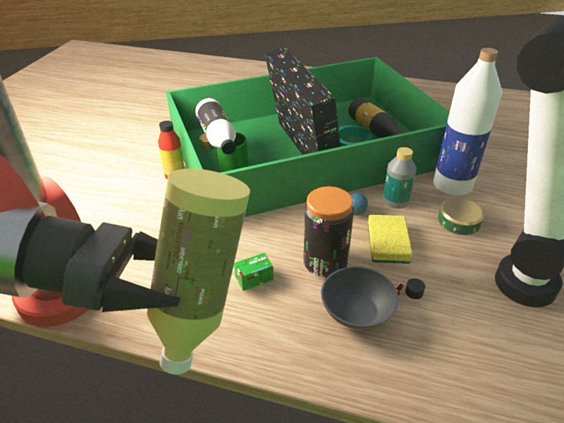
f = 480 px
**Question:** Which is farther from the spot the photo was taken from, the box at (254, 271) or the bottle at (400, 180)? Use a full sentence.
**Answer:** Of the box at (254, 271) and the bottle at (400, 180), the more remote from the camera is the bottle.

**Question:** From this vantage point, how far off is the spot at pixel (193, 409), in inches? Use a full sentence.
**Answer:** The depth of the spot at pixel (193, 409) is 63.8 in.

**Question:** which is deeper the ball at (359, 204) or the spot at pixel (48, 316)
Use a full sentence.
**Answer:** Measured from the camera, the farther of the ball at (359, 204) and the spot at pixel (48, 316) is the ball at (359, 204).

